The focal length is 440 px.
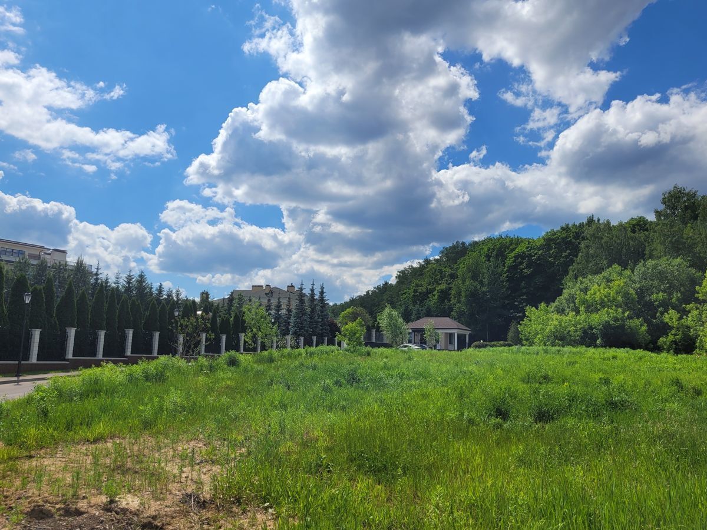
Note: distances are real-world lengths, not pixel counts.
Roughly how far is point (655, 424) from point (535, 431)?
8.09ft

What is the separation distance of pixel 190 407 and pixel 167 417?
1.00 meters

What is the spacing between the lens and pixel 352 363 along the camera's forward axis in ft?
67.7

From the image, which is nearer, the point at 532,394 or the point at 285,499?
the point at 285,499

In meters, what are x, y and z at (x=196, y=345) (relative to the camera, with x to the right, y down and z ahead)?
(-14.59, 7.57, 41.00)

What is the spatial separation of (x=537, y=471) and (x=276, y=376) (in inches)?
455

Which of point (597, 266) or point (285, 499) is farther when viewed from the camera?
point (597, 266)

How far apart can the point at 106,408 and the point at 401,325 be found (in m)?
45.0

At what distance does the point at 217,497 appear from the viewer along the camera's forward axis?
5529mm

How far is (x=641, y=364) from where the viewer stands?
822 inches

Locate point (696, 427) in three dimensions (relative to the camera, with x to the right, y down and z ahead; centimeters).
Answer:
(665, 315, 843)

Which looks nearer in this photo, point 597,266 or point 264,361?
point 264,361

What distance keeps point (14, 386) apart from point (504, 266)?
72.6 meters

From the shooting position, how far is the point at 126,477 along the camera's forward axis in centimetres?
622

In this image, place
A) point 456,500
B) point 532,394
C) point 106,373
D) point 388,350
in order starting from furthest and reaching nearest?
point 388,350 → point 106,373 → point 532,394 → point 456,500

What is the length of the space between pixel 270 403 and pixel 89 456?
457 cm

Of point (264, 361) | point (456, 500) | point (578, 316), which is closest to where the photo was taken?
point (456, 500)

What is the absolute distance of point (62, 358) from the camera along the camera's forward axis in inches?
1188

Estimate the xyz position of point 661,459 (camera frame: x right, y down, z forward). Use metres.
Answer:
(4.59, 2.90, 6.49)

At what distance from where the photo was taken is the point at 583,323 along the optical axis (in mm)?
38090

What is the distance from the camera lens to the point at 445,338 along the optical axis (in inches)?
2703

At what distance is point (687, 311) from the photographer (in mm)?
36906

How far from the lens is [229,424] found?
903 cm
